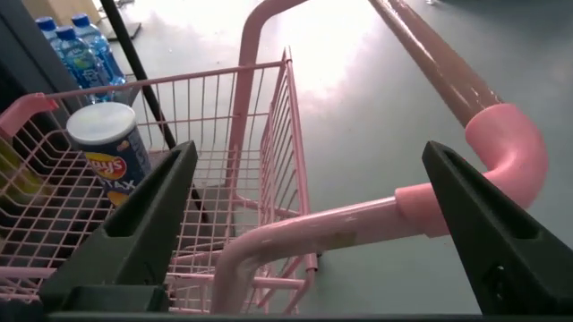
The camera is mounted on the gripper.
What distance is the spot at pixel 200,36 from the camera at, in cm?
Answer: 229 centimetres
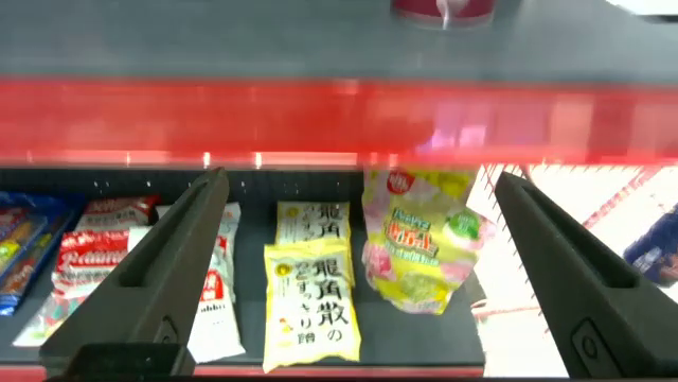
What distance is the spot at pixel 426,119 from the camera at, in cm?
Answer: 16 centimetres
